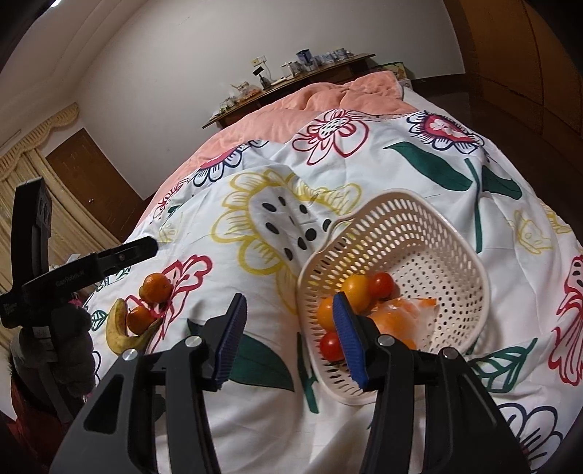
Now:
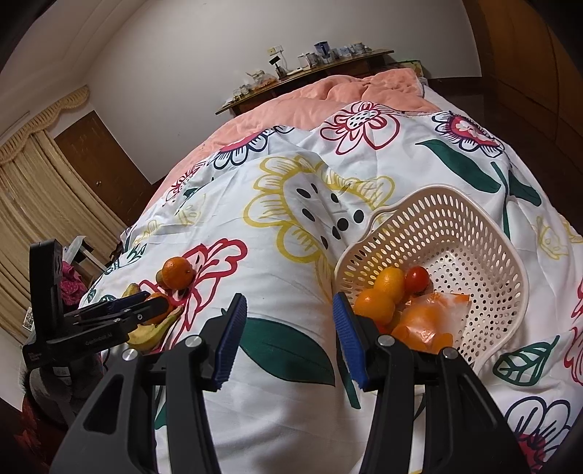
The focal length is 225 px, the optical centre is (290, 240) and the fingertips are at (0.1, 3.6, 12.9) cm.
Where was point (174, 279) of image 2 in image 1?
[153, 293]
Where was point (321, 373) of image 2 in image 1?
[277, 378]
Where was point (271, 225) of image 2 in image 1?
[235, 240]
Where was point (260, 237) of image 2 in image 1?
[224, 253]
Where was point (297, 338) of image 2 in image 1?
[253, 345]
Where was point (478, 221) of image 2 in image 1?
[436, 223]
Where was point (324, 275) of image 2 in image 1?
[286, 285]
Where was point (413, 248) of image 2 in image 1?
[377, 254]
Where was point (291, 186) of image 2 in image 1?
[257, 201]
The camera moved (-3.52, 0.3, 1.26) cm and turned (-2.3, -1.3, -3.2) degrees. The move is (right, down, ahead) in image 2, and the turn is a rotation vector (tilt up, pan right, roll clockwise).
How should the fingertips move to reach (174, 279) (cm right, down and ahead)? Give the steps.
In image 1: (153, 293)
Lens distortion: too large to triangulate
Depth: about 23.5 cm
Right of the camera: about -13.5 cm
Down from the camera: about 4.5 cm
From the fingertips = (right, down, depth) - fingertips = (-13.5, 4.5, 23.5) - (0.1, 3.6, 12.9) = (-13.6, 0.9, 10.6) cm
Between the fingers? no
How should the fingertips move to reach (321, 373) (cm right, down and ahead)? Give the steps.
In image 1: (277, 378)
Lens distortion: too large to triangulate
Depth: about 13.7 cm
Right of the camera: about 2.2 cm
Down from the camera: about 9.4 cm
From the fingertips = (right, down, depth) - fingertips = (2.2, 9.4, 13.7) - (0.1, 3.6, 12.9) = (2.1, 5.8, 0.8) cm
Between the fingers? no
